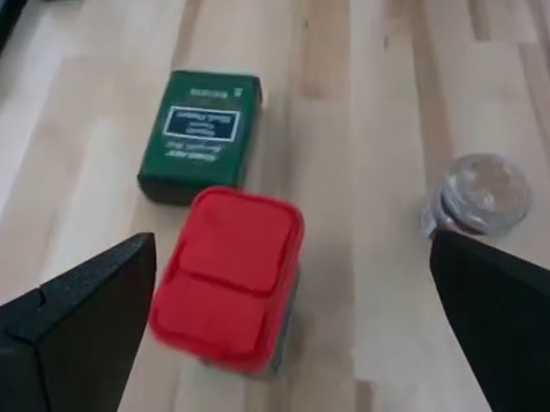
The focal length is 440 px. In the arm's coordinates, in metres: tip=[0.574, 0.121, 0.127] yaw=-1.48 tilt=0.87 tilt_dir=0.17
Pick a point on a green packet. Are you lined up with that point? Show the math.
Green packet: at (199, 138)
Where the gripper would land if lowered vertically: (299, 338)
Gap right in the image ~ -0.053 m
Gap up in the image ~ 0.106 m
Image right, in the arm's axes = (cos(yaw), sin(yaw)) = (cos(-1.48), sin(-1.48)) = (0.091, -0.996)
Image up, in the arm's axes = (-sin(yaw), cos(yaw)) = (0.996, 0.091)
Move = gap right * image right + gap up * image up = -0.053 * (0.091, -0.996) + 0.106 * (0.996, 0.091) = (0.101, 0.062) m
Goal = tip + move = (0.574, 0.121) + (0.101, 0.062) = (0.675, 0.183) m
Length of the move = sqrt(0.101**2 + 0.062**2) = 0.119 m
Lined up (within 0.02 m)? 0.119 >= 0.02, so no
